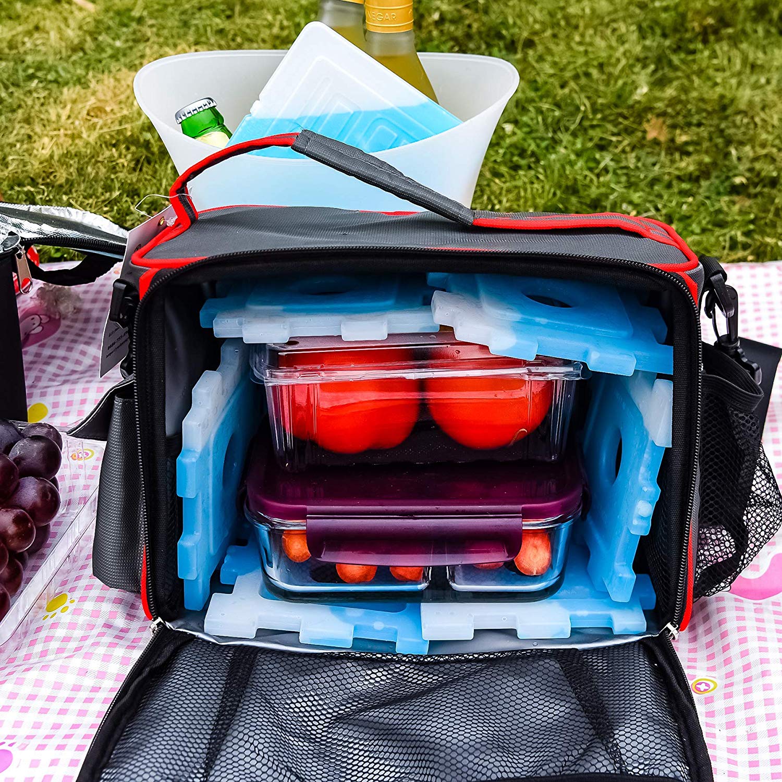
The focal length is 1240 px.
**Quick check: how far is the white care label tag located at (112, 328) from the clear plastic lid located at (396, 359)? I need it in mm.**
165 mm

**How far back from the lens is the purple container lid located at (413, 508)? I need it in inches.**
27.3 in

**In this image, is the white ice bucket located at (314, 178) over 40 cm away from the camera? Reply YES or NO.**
YES

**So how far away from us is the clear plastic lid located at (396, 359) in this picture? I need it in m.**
0.699 m

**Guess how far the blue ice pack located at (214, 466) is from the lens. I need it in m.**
0.697 m

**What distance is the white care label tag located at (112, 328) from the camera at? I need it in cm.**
71.1 cm

